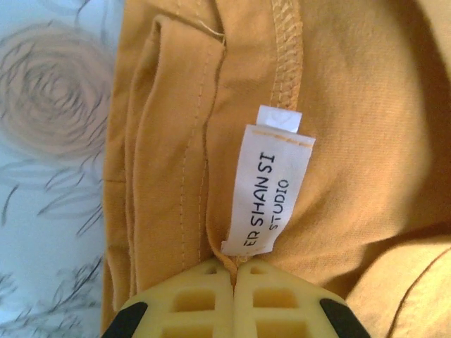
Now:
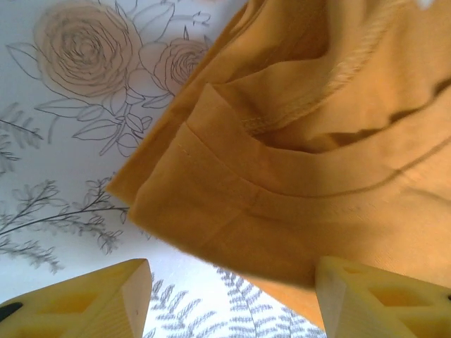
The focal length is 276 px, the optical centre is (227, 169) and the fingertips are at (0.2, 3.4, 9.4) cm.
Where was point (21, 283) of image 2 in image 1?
out of view
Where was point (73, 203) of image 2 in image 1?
[39, 302]
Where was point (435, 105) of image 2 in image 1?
out of view
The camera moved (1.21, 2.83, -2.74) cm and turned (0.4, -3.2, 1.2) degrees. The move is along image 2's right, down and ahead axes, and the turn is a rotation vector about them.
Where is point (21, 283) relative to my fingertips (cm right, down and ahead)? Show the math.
In image 1: out of view, so can't triangulate
Depth by eye ≈ 11.2 cm
Right of the camera ≈ -8.5 cm
Down from the camera ≈ 4.7 cm
Offset = (right, down, depth) - fingertips = (-8.5, 4.7, 11.2) - (0.2, 3.4, 9.4) = (-8.7, 1.3, 1.8) cm
Is that point where the fingertips would close? no
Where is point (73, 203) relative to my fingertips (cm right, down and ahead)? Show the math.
In image 1: (39, 302)
Lens distortion: small
Without the rotation = (39, 302) rotated by (-0.4, 3.2, -1.2) degrees = (63, 303)
Disparity in y = 303 - 203 = 100 px
Pixels from centre = 303 - 169 = 134 px
Depth = (focal length × move down - pixels from centre × move ahead) / disparity = (276 × 2.83 - 134 × (-2.74)) / 100 = (781.08 - (-367.16)) / 100 = 1148.24 / 100 = 11.5 cm
Right of the camera = (x - centre x) × depth / focal length = (73 - 227) × 11.5 / 276 = -6.4 cm
Down from the camera = (y - centre y) × depth / focal length = (203 - 169) × 11.5 / 276 = 1.4 cm
Offset = (right, down, depth) - fingertips = (-6.4, 1.4, 11.5) - (0.2, 3.4, 9.4) = (-6.6, -2.0, 2.1) cm
Is that point where the fingertips would close? no
